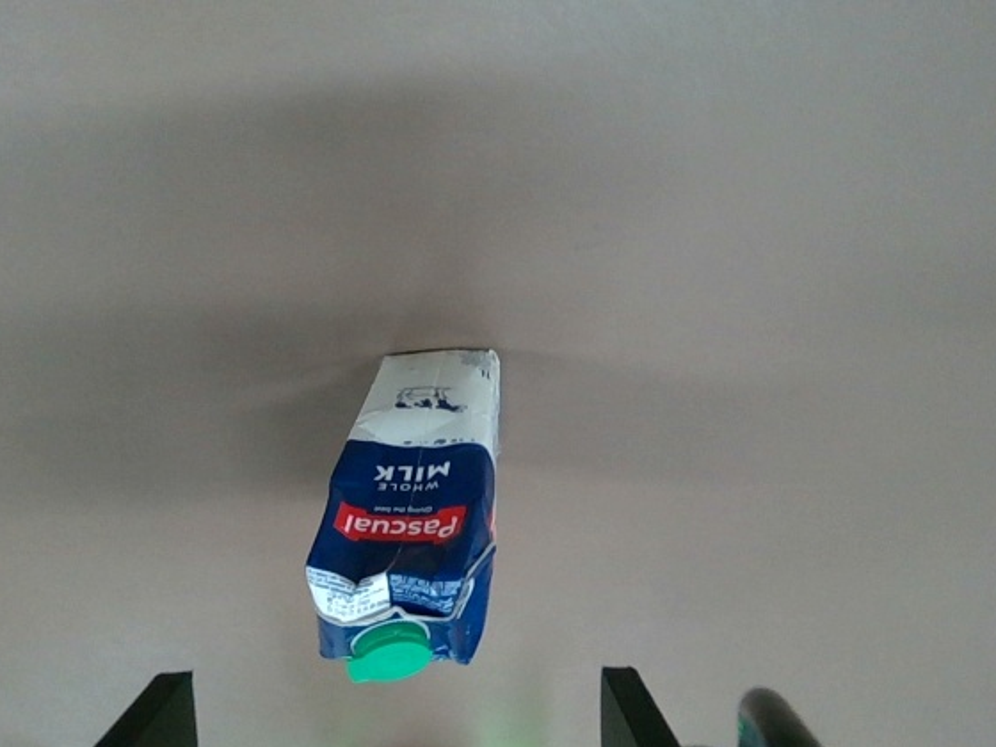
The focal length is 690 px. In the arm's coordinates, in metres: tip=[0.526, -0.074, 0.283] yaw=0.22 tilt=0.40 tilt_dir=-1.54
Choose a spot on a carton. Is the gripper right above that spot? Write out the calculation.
Carton: pixel (413, 534)
Where the gripper would land: (458, 295)
Error right in the image ≈ -0.010 m
Error up in the image ≈ -0.046 m
Image right, in the arm's axes = (cos(yaw), sin(yaw)) = (cos(0.22), sin(0.22)) = (0.976, 0.218)
Image up, in the arm's axes = (-sin(yaw), cos(yaw)) = (-0.218, 0.976)
Move = error right * image right + error up * image up = -0.010 * (0.976, 0.218) + (-0.046) * (-0.218, 0.976) = (0.000, -0.047) m
New position = tip + move = (0.526, -0.074) + (0.000, -0.047) = (0.526, -0.121) m
Distance to move = sqrt(0.000^2 + (-0.047)^2) = 0.047 m
Lined up (within 0.02 m)? 0.047 >= 0.02, so no
